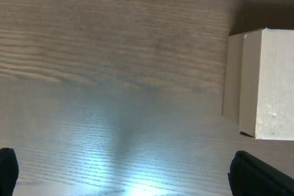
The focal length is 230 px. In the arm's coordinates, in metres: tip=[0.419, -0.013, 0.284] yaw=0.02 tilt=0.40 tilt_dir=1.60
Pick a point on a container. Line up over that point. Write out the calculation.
Container: at (291, 83)
Where the gripper would land: (122, 91)
Offset right in the picture ≈ 0.206 m
Offset up in the picture ≈ 0.021 m
Picture right, in the arm's axes = (cos(yaw), sin(yaw)) = (cos(0.02), sin(0.02)) = (1.000, 0.020)
Picture up, in the arm's axes = (-sin(yaw), cos(yaw)) = (-0.020, 1.000)
Move = offset right × picture right + offset up × picture up = 0.206 × (1.000, 0.020) + 0.021 × (-0.020, 1.000) = (0.206, 0.025) m
New position = tip + move = (0.419, -0.013) + (0.206, 0.025) = (0.625, 0.012) m
Distance to move = √(0.206² + 0.025²) = 0.208 m
Already lined up (within 0.02 m)? 0.208 ≥ 0.02, so no
